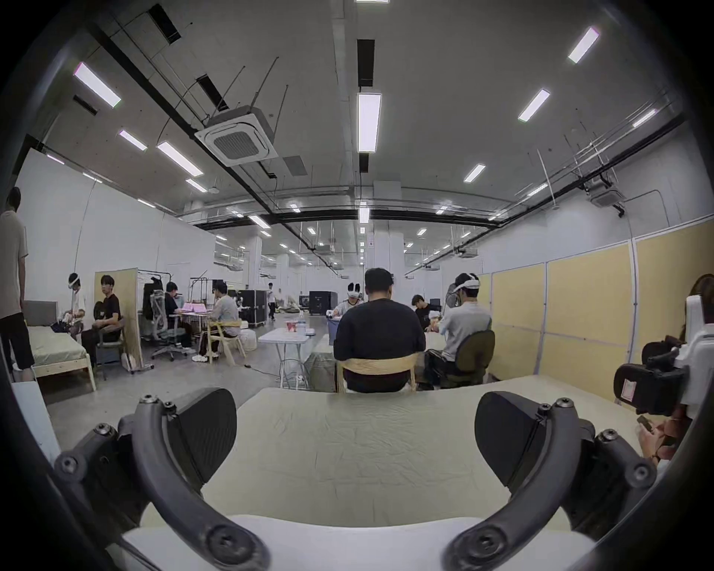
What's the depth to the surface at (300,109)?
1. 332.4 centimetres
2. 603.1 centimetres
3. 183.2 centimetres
1. 332.4 centimetres
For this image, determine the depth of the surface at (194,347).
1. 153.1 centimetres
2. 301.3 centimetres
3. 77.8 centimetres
2. 301.3 centimetres
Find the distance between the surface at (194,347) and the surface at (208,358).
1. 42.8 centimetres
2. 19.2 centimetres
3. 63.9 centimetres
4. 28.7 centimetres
3. 63.9 centimetres
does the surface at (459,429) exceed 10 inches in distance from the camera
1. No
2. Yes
2. Yes
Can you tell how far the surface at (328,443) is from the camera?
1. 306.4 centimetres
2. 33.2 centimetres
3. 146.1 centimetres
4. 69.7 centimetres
4. 69.7 centimetres
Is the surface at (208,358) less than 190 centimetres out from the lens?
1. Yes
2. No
2. No
